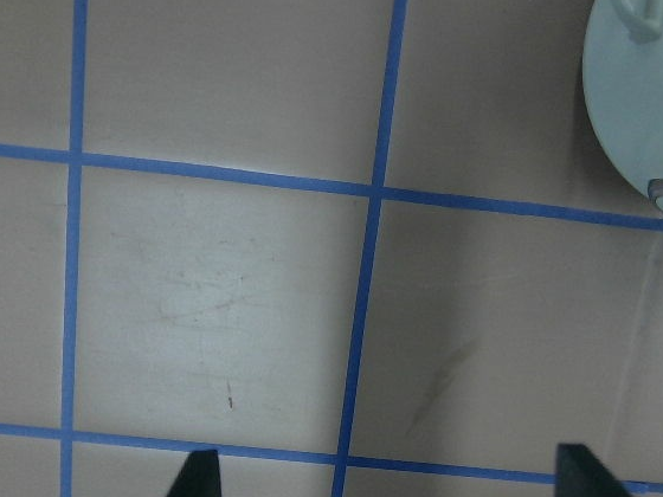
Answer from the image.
line length the surface at (326, 433) to the surface at (458, 374) (mm): 127
the surface at (546, 398) depth estimate (mm): 471
the surface at (509, 294) to the surface at (546, 398) straight line (mm): 101
the surface at (159, 417) depth estimate (mm): 473
the surface at (60, 163) distance from viewpoint (mm): 436
3D distance between the surface at (60, 163) and the surface at (104, 226) (mm): 58
depth at the surface at (509, 294) (mm): 456
